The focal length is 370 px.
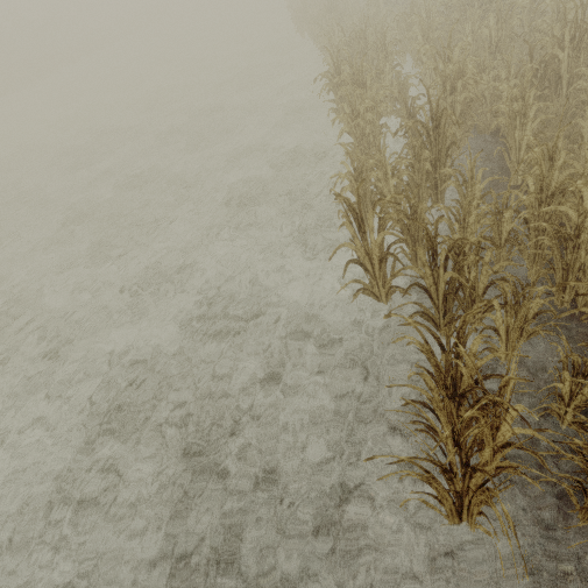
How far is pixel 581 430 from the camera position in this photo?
2973 mm

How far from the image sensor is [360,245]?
435 centimetres

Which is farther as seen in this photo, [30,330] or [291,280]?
[30,330]

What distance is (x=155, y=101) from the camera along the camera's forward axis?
18217mm

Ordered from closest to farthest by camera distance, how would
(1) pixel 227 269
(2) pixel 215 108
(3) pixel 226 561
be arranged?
(3) pixel 226 561
(1) pixel 227 269
(2) pixel 215 108

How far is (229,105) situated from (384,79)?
766 centimetres

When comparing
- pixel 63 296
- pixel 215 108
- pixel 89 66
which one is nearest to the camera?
pixel 63 296

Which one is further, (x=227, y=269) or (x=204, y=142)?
(x=204, y=142)

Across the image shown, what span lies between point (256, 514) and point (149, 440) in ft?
5.82

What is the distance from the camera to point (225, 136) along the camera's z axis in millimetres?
11915

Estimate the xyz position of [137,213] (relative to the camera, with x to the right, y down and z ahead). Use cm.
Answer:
(-393, -206, 962)

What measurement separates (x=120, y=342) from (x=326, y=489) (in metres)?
4.19

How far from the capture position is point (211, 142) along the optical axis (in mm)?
11879

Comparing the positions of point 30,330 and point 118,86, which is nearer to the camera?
point 30,330

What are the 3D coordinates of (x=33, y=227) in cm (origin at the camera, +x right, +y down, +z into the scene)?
(-733, -191, 1089)

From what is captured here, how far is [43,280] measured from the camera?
8.55 meters

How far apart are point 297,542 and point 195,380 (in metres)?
2.47

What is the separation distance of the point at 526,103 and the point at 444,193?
1659 mm

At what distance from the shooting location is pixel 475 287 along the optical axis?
396cm

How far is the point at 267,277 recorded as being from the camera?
20.9 feet

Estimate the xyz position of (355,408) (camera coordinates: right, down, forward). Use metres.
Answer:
(0.72, 1.30, 4.29)

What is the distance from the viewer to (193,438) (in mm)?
4673
